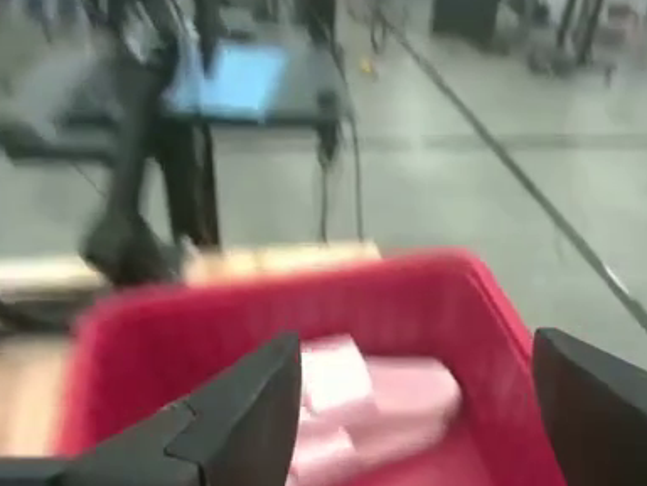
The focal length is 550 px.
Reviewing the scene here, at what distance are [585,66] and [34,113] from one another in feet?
14.293

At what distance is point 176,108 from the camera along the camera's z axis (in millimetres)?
1113

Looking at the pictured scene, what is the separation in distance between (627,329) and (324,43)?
1.568 meters

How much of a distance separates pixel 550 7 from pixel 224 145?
3.006 m

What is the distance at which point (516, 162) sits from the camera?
3.073 meters

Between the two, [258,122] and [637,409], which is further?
[258,122]

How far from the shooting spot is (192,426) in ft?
0.220

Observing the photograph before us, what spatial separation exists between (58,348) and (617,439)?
0.852 meters

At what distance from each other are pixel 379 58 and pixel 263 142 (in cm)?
180.7

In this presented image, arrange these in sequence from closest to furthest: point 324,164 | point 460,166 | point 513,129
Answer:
1. point 324,164
2. point 460,166
3. point 513,129

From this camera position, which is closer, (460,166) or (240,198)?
(240,198)

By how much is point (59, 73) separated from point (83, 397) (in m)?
1.188

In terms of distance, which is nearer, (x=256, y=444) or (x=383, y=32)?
(x=256, y=444)

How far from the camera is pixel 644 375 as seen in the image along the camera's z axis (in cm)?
7.9

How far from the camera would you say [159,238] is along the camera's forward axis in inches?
31.08

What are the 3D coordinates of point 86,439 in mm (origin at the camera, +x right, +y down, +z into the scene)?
(-198, 166, 472)

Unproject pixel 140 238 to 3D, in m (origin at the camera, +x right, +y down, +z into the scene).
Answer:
(-0.243, -0.005, 0.755)

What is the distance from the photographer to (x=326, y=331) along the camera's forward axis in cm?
65.9

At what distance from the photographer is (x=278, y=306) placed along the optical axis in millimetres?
623

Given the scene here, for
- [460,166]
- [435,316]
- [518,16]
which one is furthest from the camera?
[518,16]

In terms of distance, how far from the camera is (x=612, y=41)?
4.846m

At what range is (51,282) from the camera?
2.926 ft

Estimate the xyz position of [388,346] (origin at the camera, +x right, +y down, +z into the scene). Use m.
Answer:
(0.084, 0.132, 0.693)
